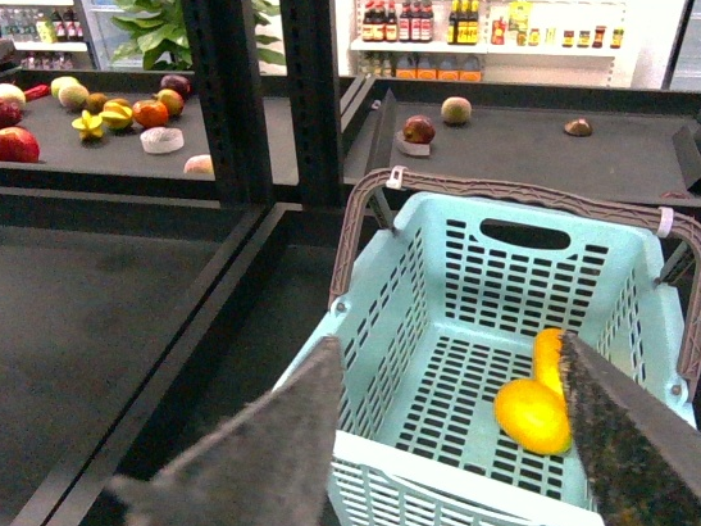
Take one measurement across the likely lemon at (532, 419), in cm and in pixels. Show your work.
Physical size ≈ 6.3 cm
Edge pixels: (516, 442), (553, 393)
Apparent size = √((553 - 516)² + (442 - 393)²) = 61 px
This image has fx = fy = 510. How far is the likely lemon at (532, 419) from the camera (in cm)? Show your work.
Distance from the camera = focal length × physical size / apparent size = 510 × 6.3 / 61 = 52.7 cm
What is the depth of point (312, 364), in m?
0.084
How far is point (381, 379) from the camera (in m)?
0.542
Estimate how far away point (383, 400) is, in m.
0.558
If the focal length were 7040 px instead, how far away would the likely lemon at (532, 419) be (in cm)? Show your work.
Distance from the camera = focal length × physical size / apparent size = 7040 × 6.3 / 61 = 727.1 cm
